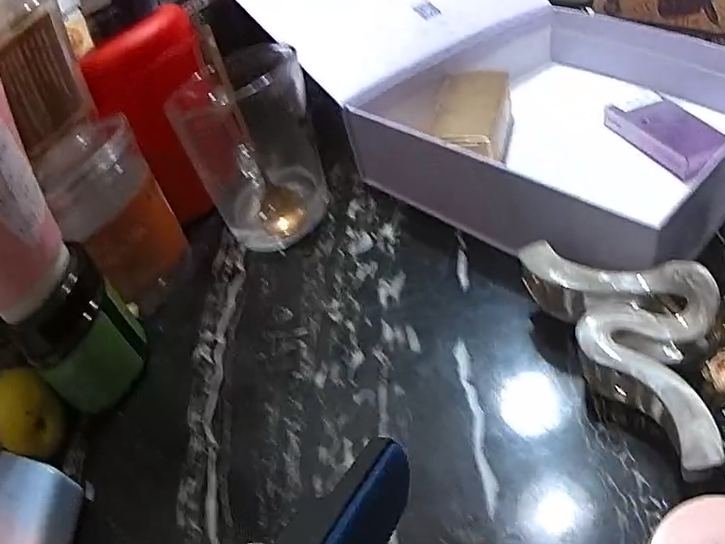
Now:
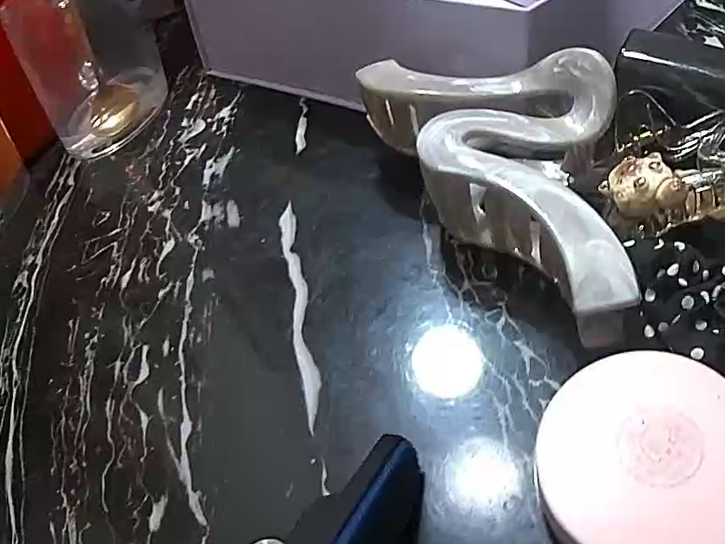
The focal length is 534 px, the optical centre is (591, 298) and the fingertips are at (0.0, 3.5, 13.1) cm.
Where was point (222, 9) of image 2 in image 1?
[380, 137]
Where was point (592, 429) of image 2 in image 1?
[682, 541]
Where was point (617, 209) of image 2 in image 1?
[714, 390]
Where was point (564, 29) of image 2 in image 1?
[683, 234]
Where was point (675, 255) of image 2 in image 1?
out of view
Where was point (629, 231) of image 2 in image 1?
[720, 404]
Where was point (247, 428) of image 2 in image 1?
[442, 514]
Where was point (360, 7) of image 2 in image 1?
[516, 185]
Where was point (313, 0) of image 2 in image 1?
[470, 164]
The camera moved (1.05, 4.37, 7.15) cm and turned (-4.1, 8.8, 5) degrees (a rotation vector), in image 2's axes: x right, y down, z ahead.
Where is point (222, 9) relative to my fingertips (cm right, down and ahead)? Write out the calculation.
Match in image 1: (380, 137)
Lens distortion: too large to triangulate
Depth ≈ 19.0 cm
Right of the camera ≈ -18.5 cm
Down from the camera ≈ -14.5 cm
Offset = (right, down, depth) − fingertips = (-18.5, -14.5, 19.0) − (0.0, 3.5, 13.1) = (-18.5, -18.0, 5.9) cm
Between the fingers? no
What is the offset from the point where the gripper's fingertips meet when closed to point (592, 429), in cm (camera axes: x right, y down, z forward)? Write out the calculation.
Match in image 1: (682, 541)
Lens distortion: too large to triangulate
Depth ≈ 10.6 cm
Right of the camera = (x − centre x) × depth / focal length = (592 − 591) × 10.6 / 534 = 0.0 cm
Down from the camera = (y − centre y) × depth / focal length = (429 − 298) × 10.6 / 534 = 2.6 cm
Offset = (right, down, depth) − fingertips = (0.0, 2.6, 10.6) − (0.0, 3.5, 13.1) = (0.0, -0.9, -2.5) cm
Between the fingers? maybe
